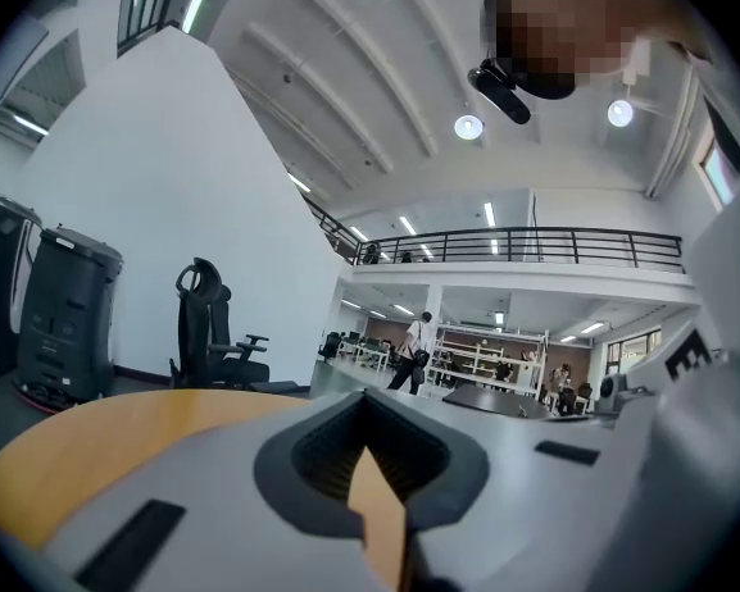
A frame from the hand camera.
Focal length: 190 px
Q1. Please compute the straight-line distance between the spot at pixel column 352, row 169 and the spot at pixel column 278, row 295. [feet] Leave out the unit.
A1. 19.1

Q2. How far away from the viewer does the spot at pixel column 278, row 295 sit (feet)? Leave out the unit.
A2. 7.5

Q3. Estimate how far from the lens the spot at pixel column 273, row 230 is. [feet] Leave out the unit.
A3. 7.1

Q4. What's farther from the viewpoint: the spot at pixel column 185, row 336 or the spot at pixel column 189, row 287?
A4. spot at pixel column 189, row 287

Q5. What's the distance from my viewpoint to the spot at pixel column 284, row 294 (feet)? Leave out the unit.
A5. 7.7

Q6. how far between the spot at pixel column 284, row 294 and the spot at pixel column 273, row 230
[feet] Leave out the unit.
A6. 2.7

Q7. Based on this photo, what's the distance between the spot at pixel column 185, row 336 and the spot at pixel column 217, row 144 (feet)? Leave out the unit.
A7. 6.8

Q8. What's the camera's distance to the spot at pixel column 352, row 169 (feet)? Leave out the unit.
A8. 19.8

